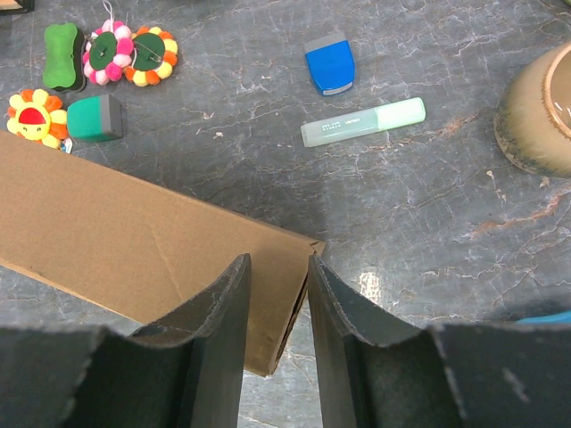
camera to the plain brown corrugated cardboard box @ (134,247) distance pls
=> 17.9 cm.
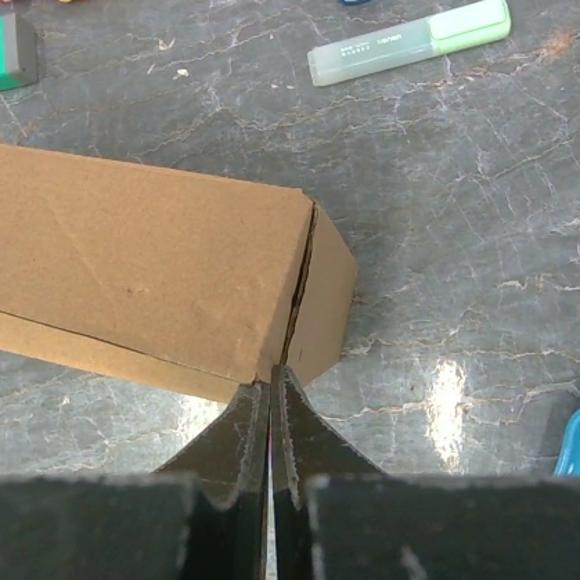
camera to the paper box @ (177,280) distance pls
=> 14.6 cm.
